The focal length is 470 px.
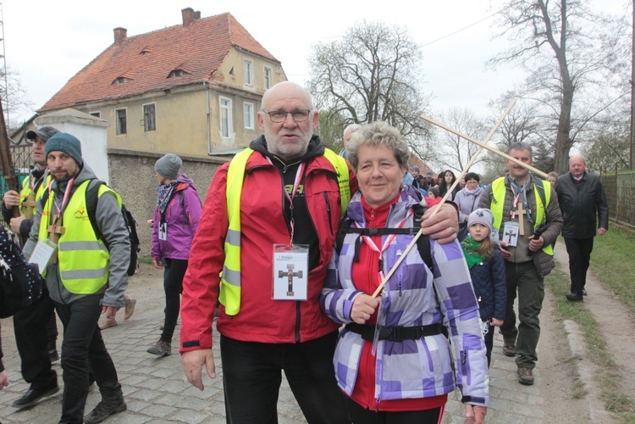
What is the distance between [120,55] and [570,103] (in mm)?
28978

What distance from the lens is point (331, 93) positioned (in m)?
33.0

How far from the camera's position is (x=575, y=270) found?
7152 mm

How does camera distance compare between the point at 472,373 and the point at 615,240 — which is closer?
the point at 472,373

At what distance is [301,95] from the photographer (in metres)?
2.33

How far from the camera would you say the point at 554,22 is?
2220 centimetres

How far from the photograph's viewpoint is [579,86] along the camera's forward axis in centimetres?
2244

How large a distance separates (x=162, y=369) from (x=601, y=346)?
458 cm

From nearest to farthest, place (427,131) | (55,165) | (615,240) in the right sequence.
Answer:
(55,165), (615,240), (427,131)

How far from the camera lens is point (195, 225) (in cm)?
519

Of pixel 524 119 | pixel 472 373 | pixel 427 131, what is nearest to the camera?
pixel 472 373

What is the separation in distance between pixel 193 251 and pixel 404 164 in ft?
3.53

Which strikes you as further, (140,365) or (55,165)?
(140,365)

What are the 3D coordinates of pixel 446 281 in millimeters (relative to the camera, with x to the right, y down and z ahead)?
(540, 292, 1976)

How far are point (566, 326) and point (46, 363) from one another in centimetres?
563

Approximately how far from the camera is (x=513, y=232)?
4430 mm

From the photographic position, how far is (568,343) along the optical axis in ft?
17.0

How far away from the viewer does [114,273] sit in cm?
346

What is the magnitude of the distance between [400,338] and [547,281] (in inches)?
316

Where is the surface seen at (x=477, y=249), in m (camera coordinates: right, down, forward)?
(1.37, 0.32, 4.06)

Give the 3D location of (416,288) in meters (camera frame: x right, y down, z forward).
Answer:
(0.42, 0.32, 1.98)

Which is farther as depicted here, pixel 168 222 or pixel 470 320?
pixel 168 222

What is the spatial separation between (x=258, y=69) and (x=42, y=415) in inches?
1162
